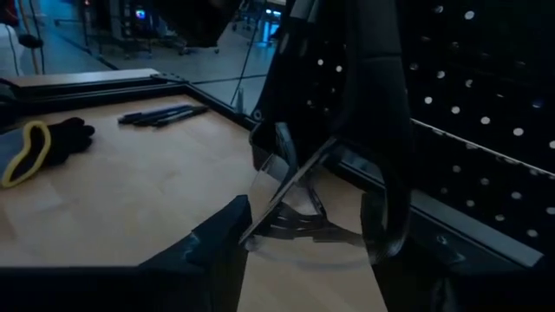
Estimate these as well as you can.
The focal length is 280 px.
Query: depth of pixel (244,113)
A rough figure will do.
Result: roughly 521 mm
Query: Of pixel (354,95) and pixel (231,131), which has the smaller depth?
Result: pixel (354,95)
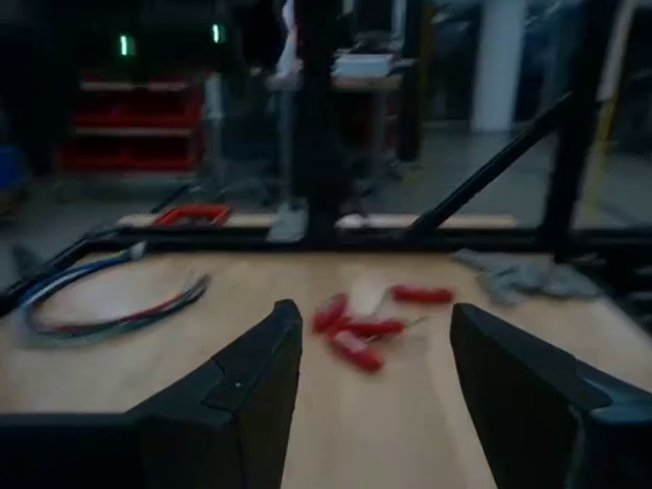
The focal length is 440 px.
Query: depth of pixel (101,118)
A rough figure will do.
Result: roughly 3339 mm
Query: Of pixel (4,387) and pixel (146,234), which has the smaller depth?
Result: pixel (4,387)
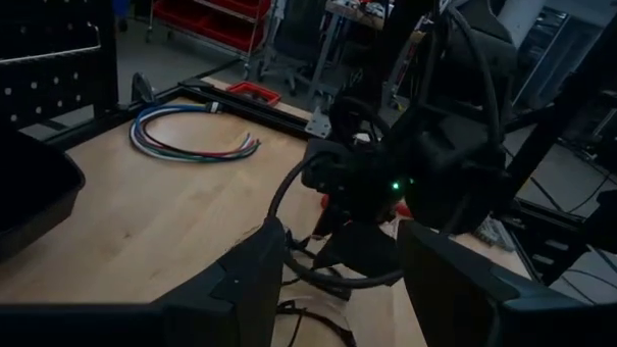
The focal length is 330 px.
Query: depth of pixel (481,135)
A rough figure will do.
Result: roughly 235 mm
Query: Of pixel (135,15) and pixel (381,214), which has the smaller depth?
Result: pixel (381,214)
